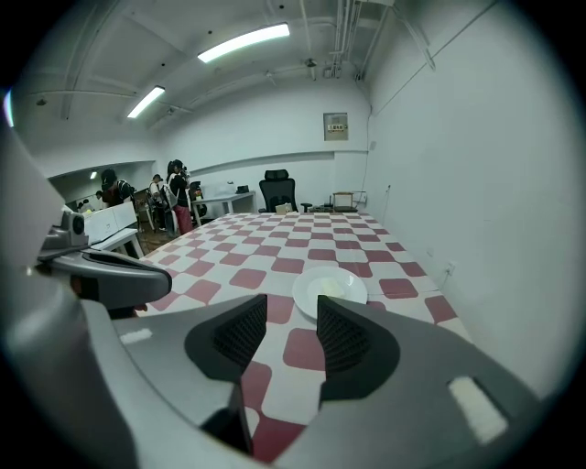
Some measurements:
| 3D distance between the spot at pixel (x=255, y=110) and the plate at (x=329, y=290) | 11.2 feet |
| the spot at pixel (x=255, y=110) camera range | 7.5 feet |
| camera distance difference the spot at pixel (x=416, y=232) vs the plate at (x=329, y=290) | 3.0 feet |
| farther item, the spot at pixel (x=218, y=253) vs the spot at pixel (x=237, y=169) | The spot at pixel (x=237, y=169) |
| direct distance the spot at pixel (x=237, y=169)–the spot at pixel (x=416, y=232) | 11.3 feet |
| the spot at pixel (x=259, y=145) depth from viewpoint | 8.5 feet |
| more distant of the spot at pixel (x=209, y=178) / the spot at pixel (x=353, y=240) | The spot at pixel (x=209, y=178) |
